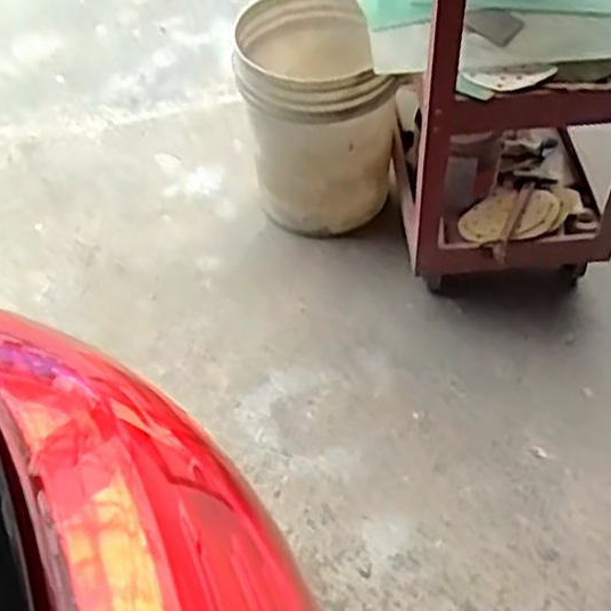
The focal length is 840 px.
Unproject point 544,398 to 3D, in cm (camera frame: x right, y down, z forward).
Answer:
(38.7, 15.1, 134.6)

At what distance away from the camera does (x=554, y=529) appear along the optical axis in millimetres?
1199

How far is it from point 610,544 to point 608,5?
29.73 inches

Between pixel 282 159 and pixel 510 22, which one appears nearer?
pixel 510 22

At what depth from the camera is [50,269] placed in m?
1.555

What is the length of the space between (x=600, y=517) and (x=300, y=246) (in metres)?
0.703

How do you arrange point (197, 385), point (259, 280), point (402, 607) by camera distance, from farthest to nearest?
point (259, 280)
point (197, 385)
point (402, 607)

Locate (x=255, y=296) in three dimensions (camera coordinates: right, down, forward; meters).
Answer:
(-0.088, -0.015, 1.484)

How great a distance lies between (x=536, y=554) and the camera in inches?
46.41

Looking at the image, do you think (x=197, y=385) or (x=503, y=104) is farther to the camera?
(x=197, y=385)

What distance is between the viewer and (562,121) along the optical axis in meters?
1.177

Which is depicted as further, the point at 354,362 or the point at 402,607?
the point at 354,362

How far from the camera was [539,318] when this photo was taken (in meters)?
1.445

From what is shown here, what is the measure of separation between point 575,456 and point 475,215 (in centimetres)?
43.7

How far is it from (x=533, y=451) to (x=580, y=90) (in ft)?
1.735

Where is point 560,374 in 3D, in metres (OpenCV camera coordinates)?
(0.422, 0.115, 1.380)

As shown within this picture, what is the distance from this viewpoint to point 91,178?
170.2cm

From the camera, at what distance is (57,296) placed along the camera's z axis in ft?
5.055

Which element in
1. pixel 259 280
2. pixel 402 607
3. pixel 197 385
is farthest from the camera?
pixel 259 280

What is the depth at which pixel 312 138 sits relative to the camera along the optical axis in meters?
1.420

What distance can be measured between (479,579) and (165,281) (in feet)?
2.434

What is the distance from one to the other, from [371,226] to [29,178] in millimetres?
688

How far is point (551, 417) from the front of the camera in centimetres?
132.3
